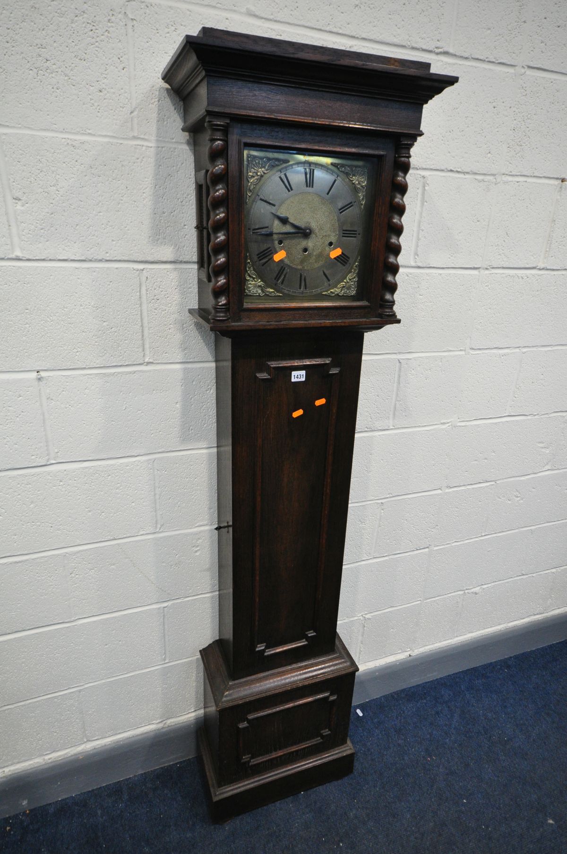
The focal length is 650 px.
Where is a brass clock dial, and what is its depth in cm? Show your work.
Position in the image: (303, 226)
Opposite edges: (303, 154), (303, 300)
Apparent size = 300 − 154 = 146 px
Physical size ≈ 28.3 cm
Distance from the camera = focal length × physical size / apparent size = 650 × 28.3 / 146 = 126.0 cm
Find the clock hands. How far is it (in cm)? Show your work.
Position in the image: (292, 233)
Opposite edges: (255, 234), (310, 231)
Apparent size = √((310 − 255)² + (234 − 231)²) = 55 px
Physical size ≈ 10.7 cm
Distance from the camera = focal length × physical size / apparent size = 650 × 10.7 / 55 = 126.5 cm
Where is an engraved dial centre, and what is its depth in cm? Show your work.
Position in the image: (318, 226)
Opposite edges: (310, 193), (310, 269)
Apparent size = 269 − 193 = 76 px
Physical size ≈ 14.9 cm
Distance from the camera = focal length × physical size / apparent size = 650 × 14.9 / 76 = 127.4 cm
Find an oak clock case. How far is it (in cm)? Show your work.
Position in the image: (287, 374)
Opposite edges: (270, 798), (305, 45)
Apparent size = √((305 − 270)² + (798 − 45)²) = 754 px
Physical size ≈ 159.2 cm
Distance from the camera = focal length × physical size / apparent size = 650 × 159.2 / 754 = 137.2 cm
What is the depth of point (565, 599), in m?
2.487
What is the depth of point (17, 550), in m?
1.570
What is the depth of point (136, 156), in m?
1.353
